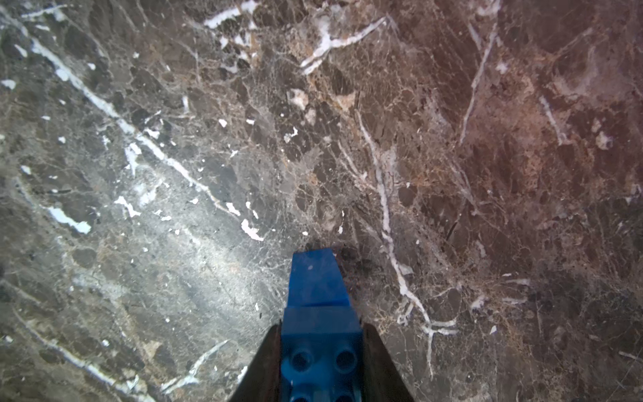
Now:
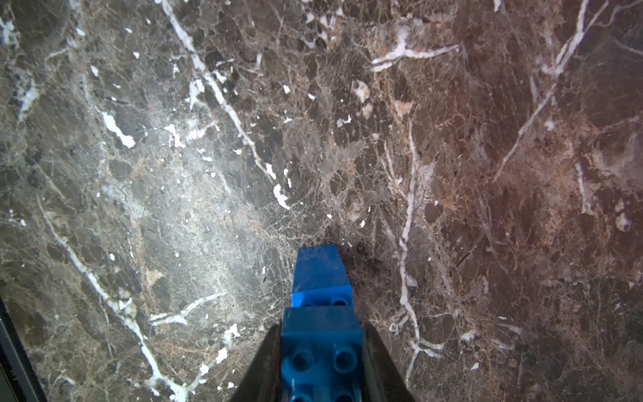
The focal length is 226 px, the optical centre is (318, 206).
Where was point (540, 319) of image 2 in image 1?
[545, 263]
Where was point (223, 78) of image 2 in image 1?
[156, 134]
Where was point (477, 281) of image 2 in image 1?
[471, 247]
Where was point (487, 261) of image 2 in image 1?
[476, 224]
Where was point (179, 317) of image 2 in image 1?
[189, 378]
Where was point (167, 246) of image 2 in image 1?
[155, 315]
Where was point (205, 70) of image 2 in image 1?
[135, 131]
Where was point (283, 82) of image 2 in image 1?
[217, 116]
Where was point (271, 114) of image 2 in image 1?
[215, 152]
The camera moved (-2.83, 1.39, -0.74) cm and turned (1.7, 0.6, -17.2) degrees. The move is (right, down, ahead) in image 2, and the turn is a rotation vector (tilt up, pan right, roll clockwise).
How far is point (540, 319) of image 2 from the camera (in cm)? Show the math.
In image 1: (545, 263)
Lens distortion: small, but non-square pixels can throw off triangulation
Depth: about 20.9 cm
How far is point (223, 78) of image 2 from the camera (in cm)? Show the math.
In image 1: (156, 134)
Lens distortion: small, but non-square pixels can throw off triangulation
Depth: about 17.4 cm
